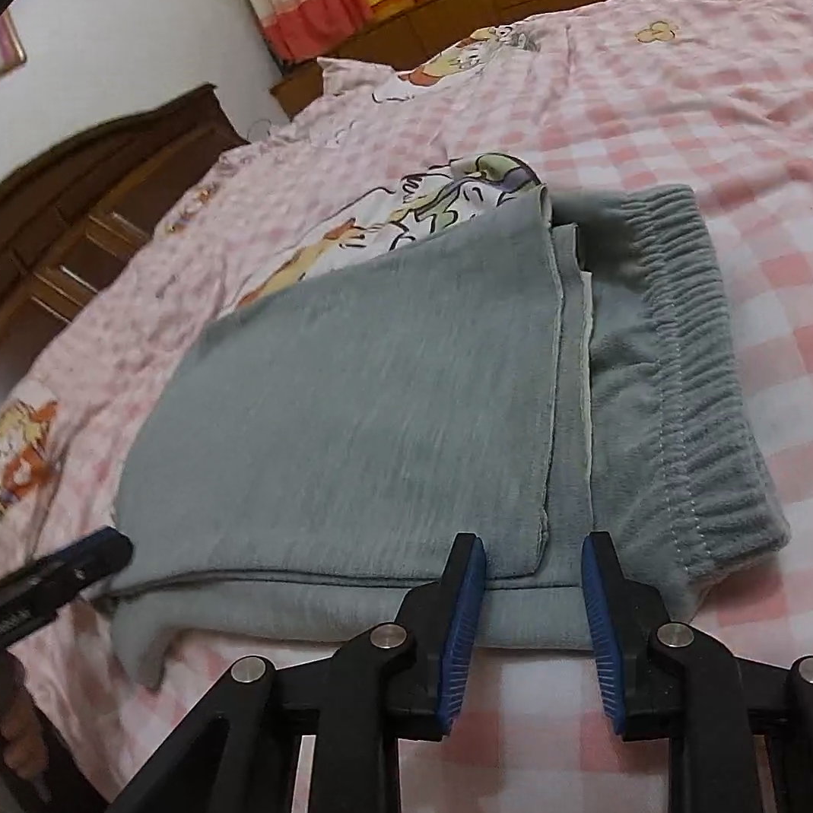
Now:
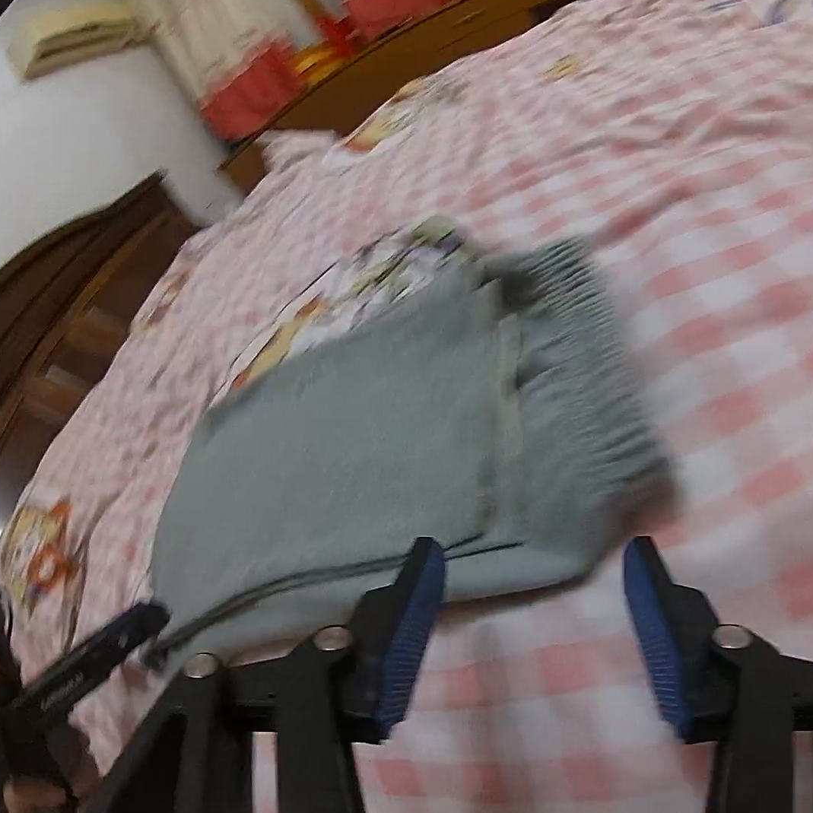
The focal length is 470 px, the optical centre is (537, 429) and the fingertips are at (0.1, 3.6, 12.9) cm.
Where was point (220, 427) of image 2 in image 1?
[215, 347]
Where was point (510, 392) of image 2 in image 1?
[580, 373]
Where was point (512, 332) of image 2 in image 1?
[586, 295]
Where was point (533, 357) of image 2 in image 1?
[617, 327]
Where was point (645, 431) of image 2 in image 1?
[754, 455]
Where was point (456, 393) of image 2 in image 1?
[507, 361]
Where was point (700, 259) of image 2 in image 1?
out of view
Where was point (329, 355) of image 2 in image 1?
[352, 282]
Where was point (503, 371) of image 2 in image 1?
[572, 343]
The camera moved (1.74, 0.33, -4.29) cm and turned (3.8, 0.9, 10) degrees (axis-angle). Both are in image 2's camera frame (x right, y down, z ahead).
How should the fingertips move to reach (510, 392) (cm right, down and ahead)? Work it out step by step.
In image 1: (580, 373)
Lens distortion: small
With the camera's turn undone = (580, 373) rotated by (-3.8, -0.9, -10) degrees = (565, 398)
Parallax in x = 565 − 510 = 55 px
Pixels from centre = 565 − 537 = 28 px
Depth = (focal length × move right − pixels from centre × move ahead) ÷ parallax = (470 × 1.74 − 28 × (-4.29)) ÷ 55 = (817.8 − (-120.12)) ÷ 55 = 937.92 ÷ 55 = 17.1 cm
Right of the camera = (x − centre x) × depth ÷ focal length = (510 − 537) × 17.1 ÷ 470 = -1.0 cm
Down from the camera = (y − centre y) × depth ÷ focal length = (392 − 429) × 17.1 ÷ 470 = -1.3 cm
From the fingertips = (right, down, depth) − fingertips = (-1.0, -1.3, 17.1) − (0.1, 3.6, 12.9) = (-1.1, -4.9, 4.2) cm
Between the fingers? no
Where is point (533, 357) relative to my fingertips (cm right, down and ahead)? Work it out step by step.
In image 1: (617, 327)
Lens distortion: small
With the camera's turn undone = (617, 327) rotated by (-3.8, -0.9, -10) degrees = (593, 348)
Parallax in x = 593 − 533 = 60 px
Pixels from centre = 593 − 537 = 56 px
Depth = (focal length × move right − pixels from centre × move ahead) ÷ parallax = (470 × 1.74 − 56 × (-4.29)) ÷ 60 = (817.8 − (-240.24)) ÷ 60 = 1058.04 ÷ 60 = 17.6 cm
Right of the camera = (x − centre x) × depth ÷ focal length = (533 − 537) × 17.6 ÷ 470 = -0.1 cm
Down from the camera = (y − centre y) × depth ÷ focal length = (357 − 429) × 17.6 ÷ 470 = -2.7 cm
From the fingertips = (right, down, depth) − fingertips = (-0.1, -2.7, 17.6) − (0.1, 3.6, 12.9) = (-0.2, -6.3, 4.7) cm
Between the fingers? no
